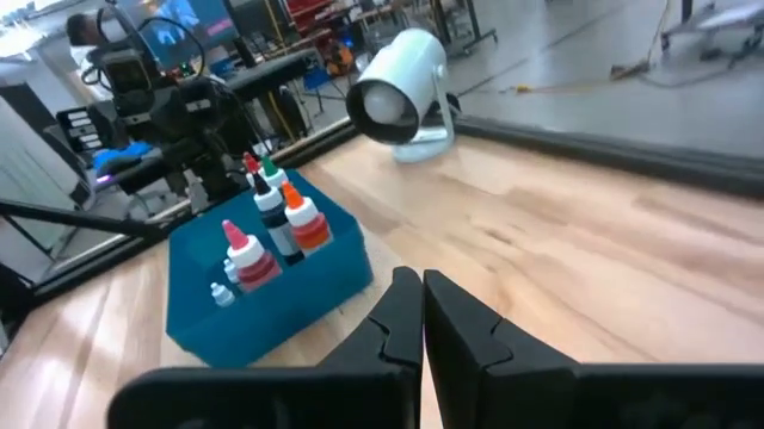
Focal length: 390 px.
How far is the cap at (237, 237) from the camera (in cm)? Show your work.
Actual size ~ 2.5 cm
Edges: (228, 221), (242, 247)
Apparent size = sqrt((242 - 228)**2 + (247 - 221)**2) = 30 px
Distance = focal length * actual size / apparent size = 390 * 2.5 / 30 = 32.5 cm
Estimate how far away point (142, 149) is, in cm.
117.0
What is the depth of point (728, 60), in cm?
232.0
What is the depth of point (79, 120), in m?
0.488
